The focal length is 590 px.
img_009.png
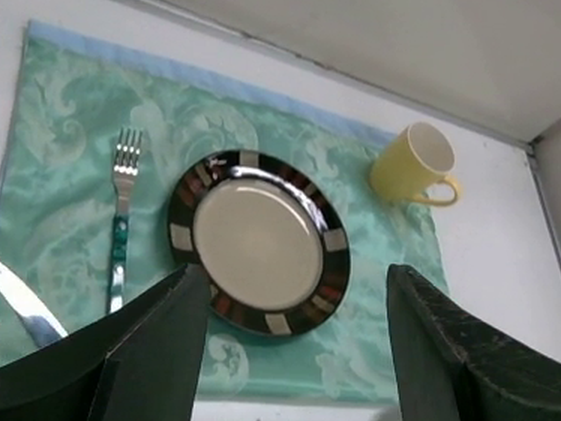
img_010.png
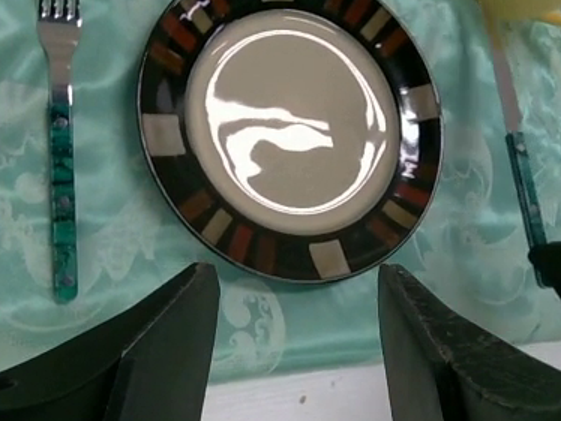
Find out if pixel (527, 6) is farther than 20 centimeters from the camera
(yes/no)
yes
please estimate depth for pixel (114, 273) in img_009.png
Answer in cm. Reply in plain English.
Close to 56 centimeters.
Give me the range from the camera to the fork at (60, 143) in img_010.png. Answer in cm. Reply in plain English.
It's about 35 centimeters away.
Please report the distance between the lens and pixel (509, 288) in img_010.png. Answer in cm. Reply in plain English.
Looks like 46 centimeters.
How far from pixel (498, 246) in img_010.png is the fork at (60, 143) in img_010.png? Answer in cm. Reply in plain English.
Close to 33 centimeters.
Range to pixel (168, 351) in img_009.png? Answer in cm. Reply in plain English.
Roughly 11 centimeters.
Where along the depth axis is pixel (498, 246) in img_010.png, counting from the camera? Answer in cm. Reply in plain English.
Roughly 46 centimeters.
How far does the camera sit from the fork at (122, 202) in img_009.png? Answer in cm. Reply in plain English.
The fork at (122, 202) in img_009.png sits about 60 centimeters away.
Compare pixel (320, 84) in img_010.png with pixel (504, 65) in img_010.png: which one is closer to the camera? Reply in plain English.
The nearer one is pixel (320, 84) in img_010.png.
